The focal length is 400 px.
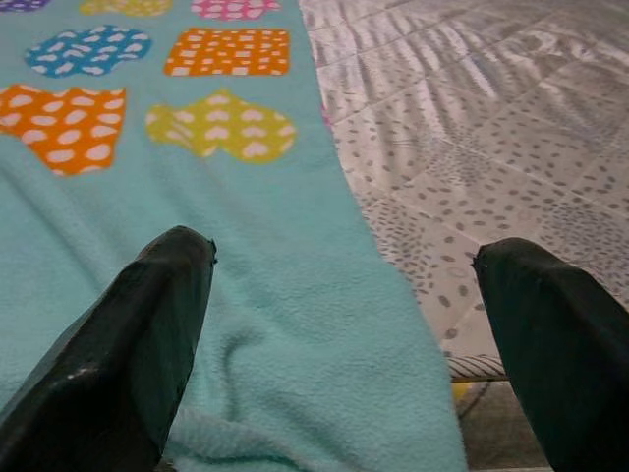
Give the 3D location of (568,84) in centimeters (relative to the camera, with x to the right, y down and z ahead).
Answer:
(28.7, -17.0, 45.0)

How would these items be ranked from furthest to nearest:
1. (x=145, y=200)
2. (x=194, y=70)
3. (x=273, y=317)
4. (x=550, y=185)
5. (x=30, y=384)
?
(x=194, y=70), (x=550, y=185), (x=145, y=200), (x=273, y=317), (x=30, y=384)

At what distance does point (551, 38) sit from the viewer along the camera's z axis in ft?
1.81

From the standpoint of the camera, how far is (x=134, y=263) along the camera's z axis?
0.248ft

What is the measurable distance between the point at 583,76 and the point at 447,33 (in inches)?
7.19

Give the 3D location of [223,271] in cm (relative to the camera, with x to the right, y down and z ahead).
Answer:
(-5.2, 2.2, 22.2)

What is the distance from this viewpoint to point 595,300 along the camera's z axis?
6.7cm

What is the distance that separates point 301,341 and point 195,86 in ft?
1.00

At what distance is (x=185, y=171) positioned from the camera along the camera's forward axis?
291 millimetres

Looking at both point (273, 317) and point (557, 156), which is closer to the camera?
point (273, 317)

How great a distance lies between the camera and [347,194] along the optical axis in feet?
0.95

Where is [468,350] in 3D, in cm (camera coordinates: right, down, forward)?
(7.9, 6.1, 20.6)

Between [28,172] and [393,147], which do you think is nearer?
[28,172]

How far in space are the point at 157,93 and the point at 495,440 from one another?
385 millimetres

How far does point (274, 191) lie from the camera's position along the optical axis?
0.28 m

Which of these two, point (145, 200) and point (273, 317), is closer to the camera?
point (273, 317)

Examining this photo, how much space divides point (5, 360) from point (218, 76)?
323mm

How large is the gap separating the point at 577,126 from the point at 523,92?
7.4cm

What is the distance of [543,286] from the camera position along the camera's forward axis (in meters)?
0.07

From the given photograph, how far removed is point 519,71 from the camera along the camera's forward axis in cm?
46.9

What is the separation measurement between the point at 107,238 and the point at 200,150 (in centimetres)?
11.1

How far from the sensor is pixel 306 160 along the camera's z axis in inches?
12.36

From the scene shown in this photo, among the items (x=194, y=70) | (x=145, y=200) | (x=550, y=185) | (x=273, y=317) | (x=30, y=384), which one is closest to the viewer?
(x=30, y=384)
